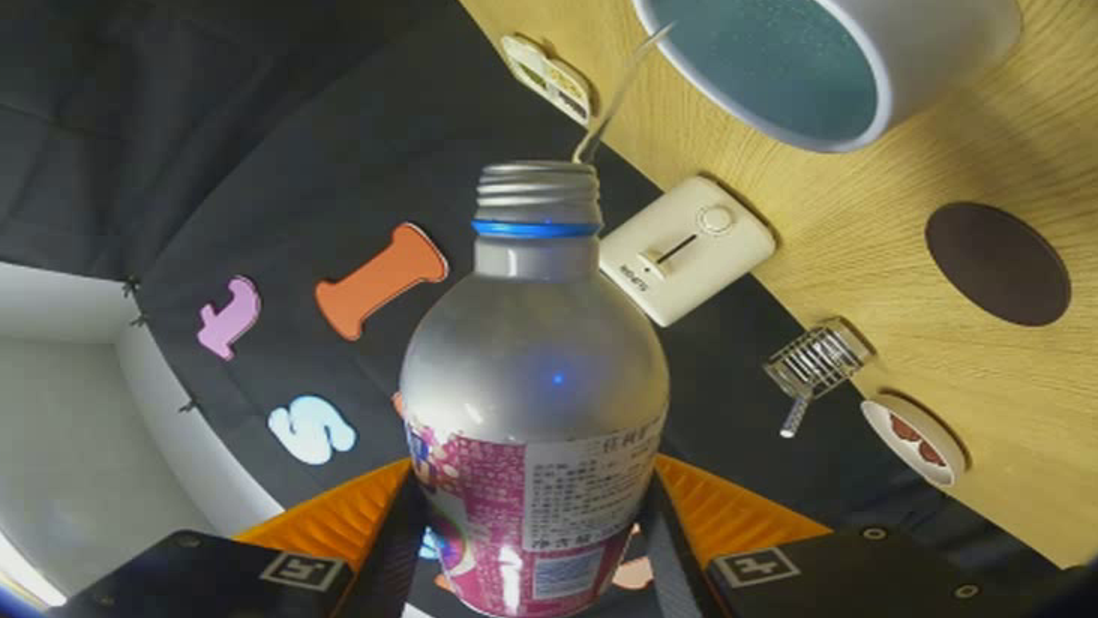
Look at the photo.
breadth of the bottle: 6.2 cm
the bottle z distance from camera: 9.7 cm
